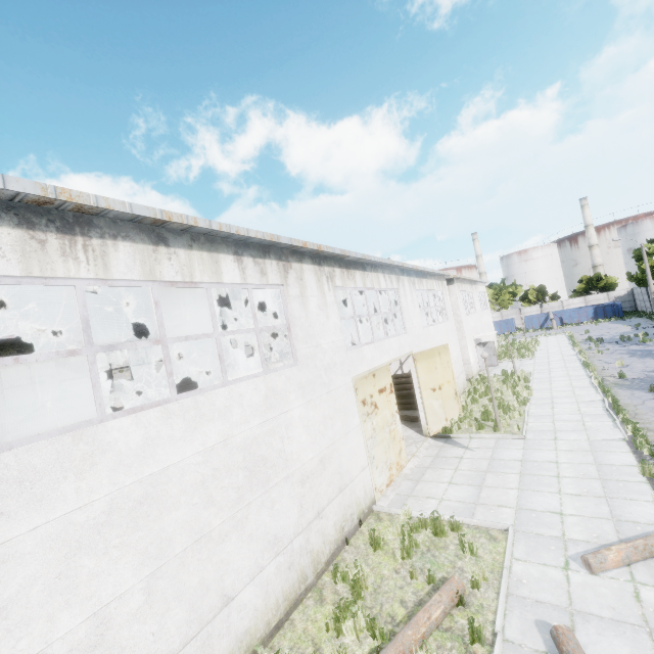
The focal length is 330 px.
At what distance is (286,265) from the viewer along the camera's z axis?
8609 mm

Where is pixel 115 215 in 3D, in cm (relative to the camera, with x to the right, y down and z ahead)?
(-326, -173, 505)

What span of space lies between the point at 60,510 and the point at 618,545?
31.7ft

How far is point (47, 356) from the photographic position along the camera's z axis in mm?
4281

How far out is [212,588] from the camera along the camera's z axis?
5.48 meters

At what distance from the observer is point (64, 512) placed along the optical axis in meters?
4.11

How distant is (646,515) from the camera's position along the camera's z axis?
24.9 feet

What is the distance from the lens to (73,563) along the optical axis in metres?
4.09

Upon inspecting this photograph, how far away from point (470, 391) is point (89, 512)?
20.6m

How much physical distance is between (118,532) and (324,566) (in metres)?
5.19

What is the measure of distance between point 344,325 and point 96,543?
935 inches

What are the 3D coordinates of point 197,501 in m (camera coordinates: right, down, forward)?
(-2.19, 2.95, 5.54)

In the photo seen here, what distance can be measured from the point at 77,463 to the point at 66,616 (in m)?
1.75

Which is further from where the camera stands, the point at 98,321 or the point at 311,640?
the point at 98,321

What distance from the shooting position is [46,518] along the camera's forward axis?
13.0ft

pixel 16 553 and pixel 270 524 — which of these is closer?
pixel 16 553

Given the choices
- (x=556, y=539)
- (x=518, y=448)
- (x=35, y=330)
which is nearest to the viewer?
(x=556, y=539)

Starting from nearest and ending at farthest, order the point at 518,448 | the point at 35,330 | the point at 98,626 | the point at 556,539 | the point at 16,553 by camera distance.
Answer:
the point at 16,553, the point at 98,626, the point at 556,539, the point at 518,448, the point at 35,330

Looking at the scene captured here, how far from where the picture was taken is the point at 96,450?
4492 mm

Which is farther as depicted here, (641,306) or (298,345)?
(641,306)

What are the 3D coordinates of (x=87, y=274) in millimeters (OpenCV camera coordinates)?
(-3495, -768, 4770)

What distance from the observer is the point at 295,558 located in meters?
7.11

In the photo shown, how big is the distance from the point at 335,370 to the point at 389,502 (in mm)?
4605
